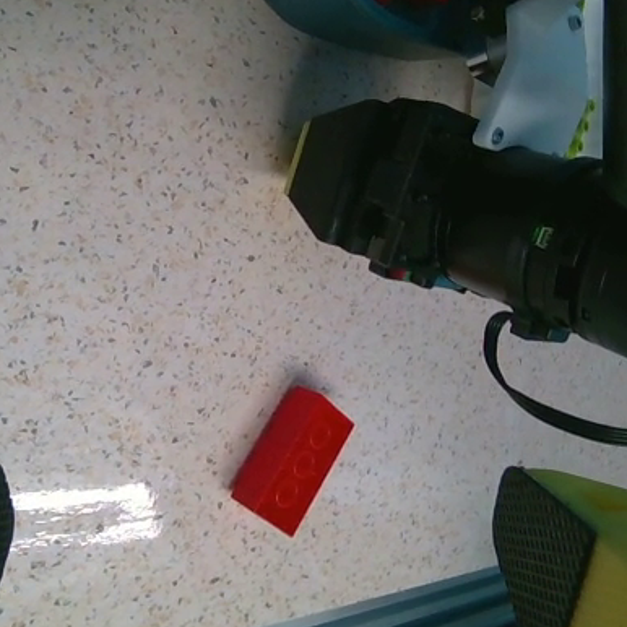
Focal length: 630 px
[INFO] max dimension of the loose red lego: 0.064 m
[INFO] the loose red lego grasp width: 0.038 m
